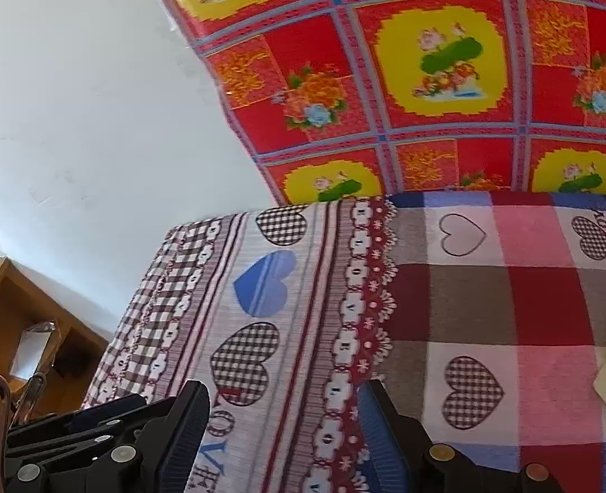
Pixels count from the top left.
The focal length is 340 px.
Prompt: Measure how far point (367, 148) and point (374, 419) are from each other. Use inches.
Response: 11.9 in

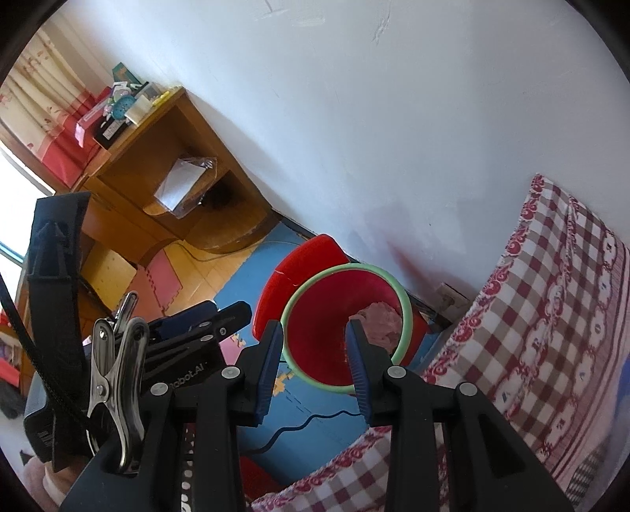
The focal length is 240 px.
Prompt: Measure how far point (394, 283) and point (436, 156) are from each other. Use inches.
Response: 8.9 in

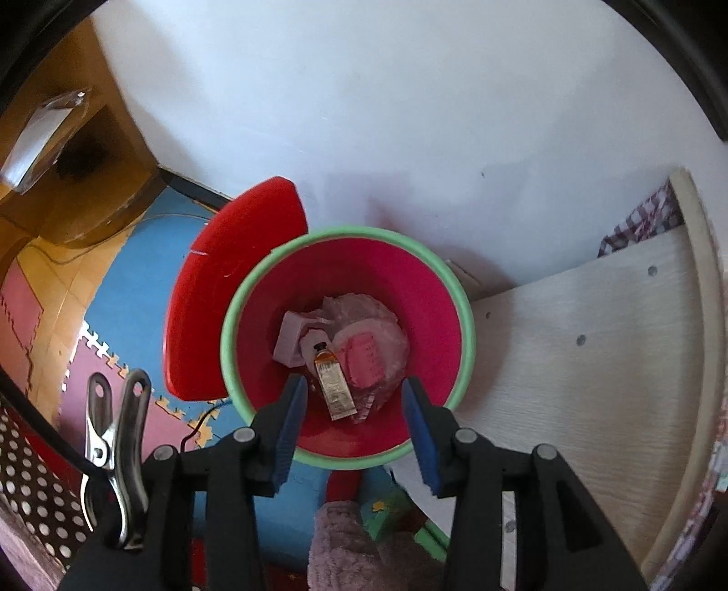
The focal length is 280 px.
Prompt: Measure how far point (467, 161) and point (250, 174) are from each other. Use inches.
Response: 16.2 in

